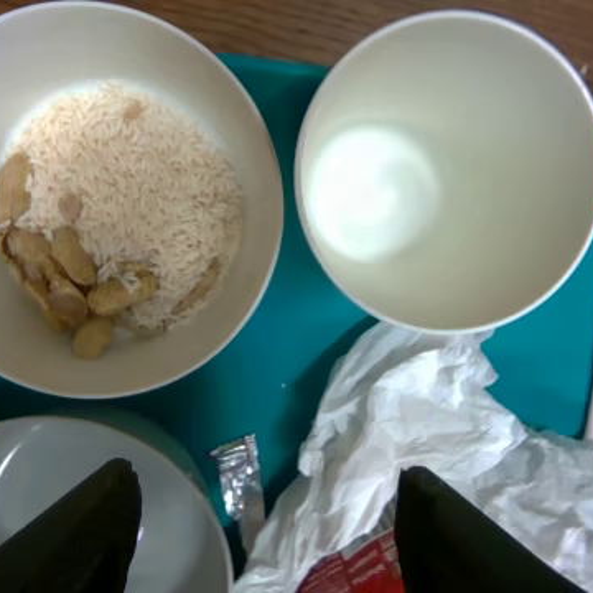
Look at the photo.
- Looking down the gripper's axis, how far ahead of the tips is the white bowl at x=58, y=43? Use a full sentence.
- Along where the gripper points, the separation between its tips and the white bowl at x=58, y=43 is 117 mm.
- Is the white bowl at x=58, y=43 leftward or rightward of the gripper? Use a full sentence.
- To reach the white bowl at x=58, y=43, the hand has to go left.
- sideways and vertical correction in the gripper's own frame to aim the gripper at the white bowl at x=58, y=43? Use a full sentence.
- To line the gripper up with the white bowl at x=58, y=43 in its own frame, it should move 67 mm left and 70 mm up.
